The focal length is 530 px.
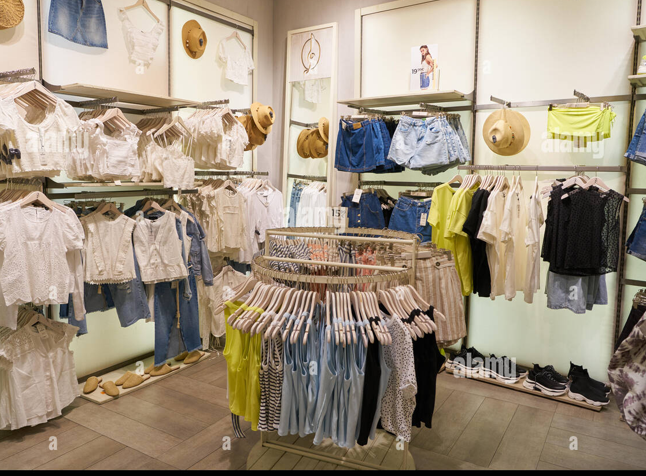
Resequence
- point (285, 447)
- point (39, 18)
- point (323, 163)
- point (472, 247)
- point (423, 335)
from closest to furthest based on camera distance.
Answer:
point (423, 335)
point (285, 447)
point (39, 18)
point (472, 247)
point (323, 163)

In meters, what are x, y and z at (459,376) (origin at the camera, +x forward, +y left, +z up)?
(4.32, -1.11, -1.13)

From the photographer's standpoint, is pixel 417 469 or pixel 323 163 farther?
pixel 323 163

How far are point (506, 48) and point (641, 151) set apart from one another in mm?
1437

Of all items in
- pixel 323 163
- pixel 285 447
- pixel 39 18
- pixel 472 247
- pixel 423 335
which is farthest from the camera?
pixel 323 163

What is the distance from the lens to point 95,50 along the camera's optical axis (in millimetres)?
3928

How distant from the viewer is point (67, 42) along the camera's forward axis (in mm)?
3736

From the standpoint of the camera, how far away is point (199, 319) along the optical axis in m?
4.57

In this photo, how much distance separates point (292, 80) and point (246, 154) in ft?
3.14

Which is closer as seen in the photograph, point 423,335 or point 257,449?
point 423,335

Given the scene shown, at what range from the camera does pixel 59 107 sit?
3.29 metres

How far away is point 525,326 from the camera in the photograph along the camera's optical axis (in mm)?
4449

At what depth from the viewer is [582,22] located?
4.05m

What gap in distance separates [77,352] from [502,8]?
14.2 ft

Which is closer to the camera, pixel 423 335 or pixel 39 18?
pixel 423 335

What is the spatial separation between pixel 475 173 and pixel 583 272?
1213 millimetres

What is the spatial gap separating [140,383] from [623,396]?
3185 mm

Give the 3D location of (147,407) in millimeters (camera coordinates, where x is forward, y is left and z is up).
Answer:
(3634, 1212, -1168)

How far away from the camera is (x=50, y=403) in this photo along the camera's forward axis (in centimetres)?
332

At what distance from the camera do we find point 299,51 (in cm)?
557

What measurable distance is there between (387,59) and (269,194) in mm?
1672

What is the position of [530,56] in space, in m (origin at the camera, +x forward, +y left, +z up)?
(4.28, -1.64, 1.44)

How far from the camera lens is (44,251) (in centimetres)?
310
